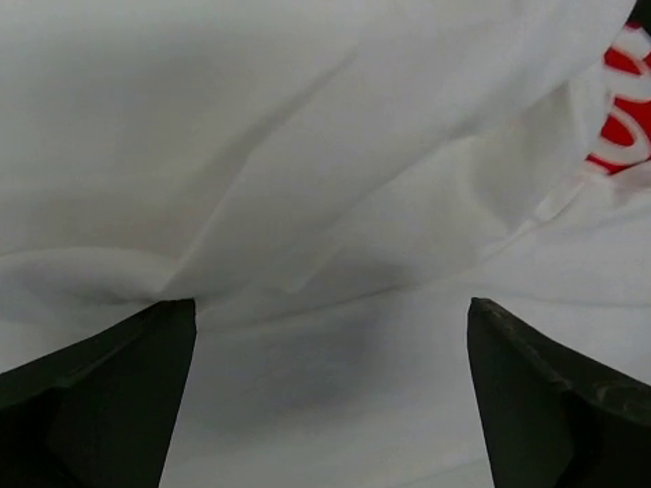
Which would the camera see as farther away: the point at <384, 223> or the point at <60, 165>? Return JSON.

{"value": "point at <384, 223>"}

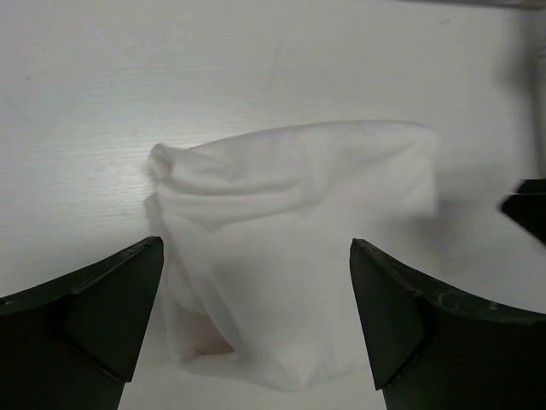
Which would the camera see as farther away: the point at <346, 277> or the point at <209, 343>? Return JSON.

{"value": "point at <346, 277>"}

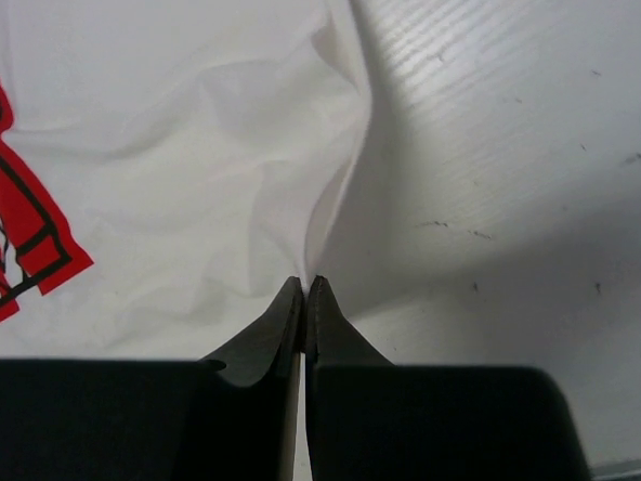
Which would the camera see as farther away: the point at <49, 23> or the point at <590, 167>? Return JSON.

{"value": "point at <49, 23>"}

